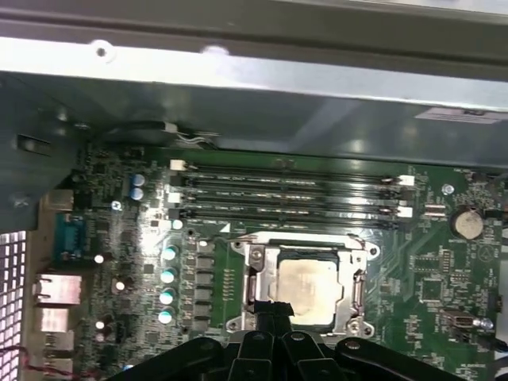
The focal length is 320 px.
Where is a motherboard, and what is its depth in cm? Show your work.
Position in the image: (379, 252)
Opposite edges: (54, 260), (499, 269)
Size in pixels = √((499 − 54)² + (269 − 260)²) = 445 px
Actual size ≈ 30.9 cm
Depth = focal length × actual size / size in pixels = 320 × 30.9 / 445 = 22.2 cm
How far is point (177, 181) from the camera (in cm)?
19.7
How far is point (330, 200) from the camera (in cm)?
21.9
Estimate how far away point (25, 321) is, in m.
0.174
